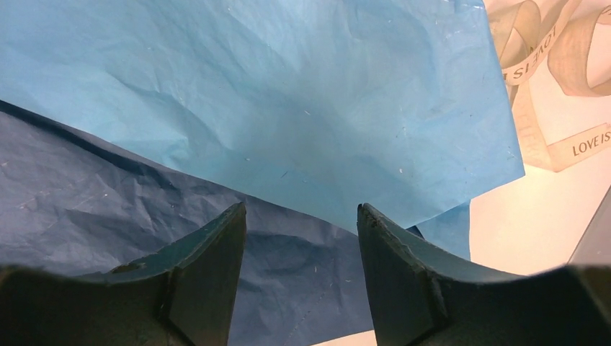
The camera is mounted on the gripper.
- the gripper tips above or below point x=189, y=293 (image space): above
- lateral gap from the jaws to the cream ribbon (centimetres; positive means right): +21
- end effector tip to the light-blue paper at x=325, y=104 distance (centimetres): 7
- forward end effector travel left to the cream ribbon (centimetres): 16
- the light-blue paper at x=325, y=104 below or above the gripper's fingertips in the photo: above
